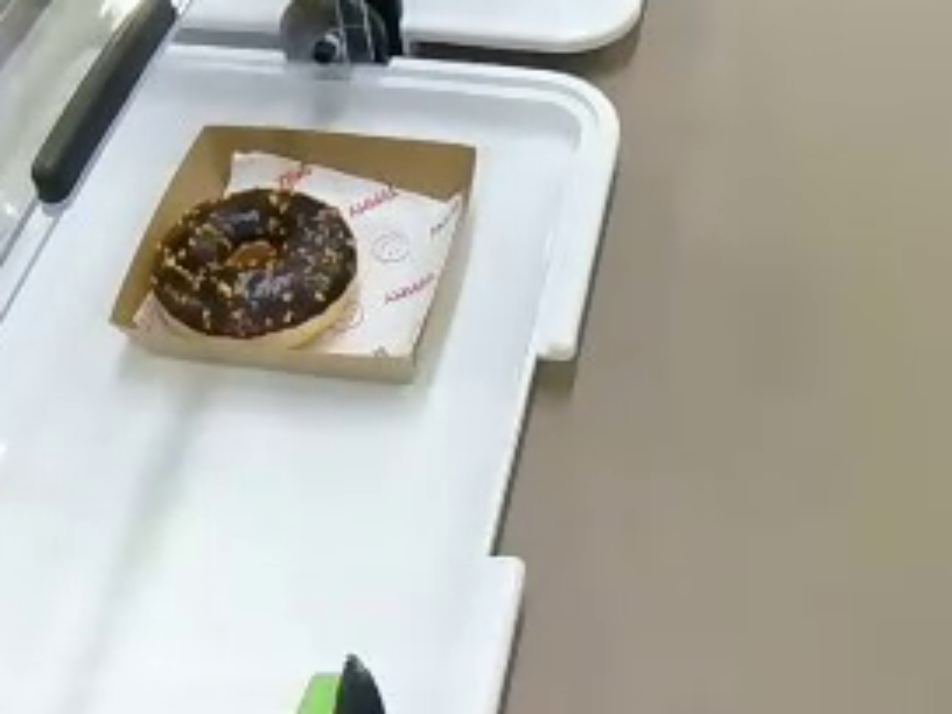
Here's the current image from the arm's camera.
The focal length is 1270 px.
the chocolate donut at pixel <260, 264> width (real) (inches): 4
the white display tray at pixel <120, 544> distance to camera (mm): 487
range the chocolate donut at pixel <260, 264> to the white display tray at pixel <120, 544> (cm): 14
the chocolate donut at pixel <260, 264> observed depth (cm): 54
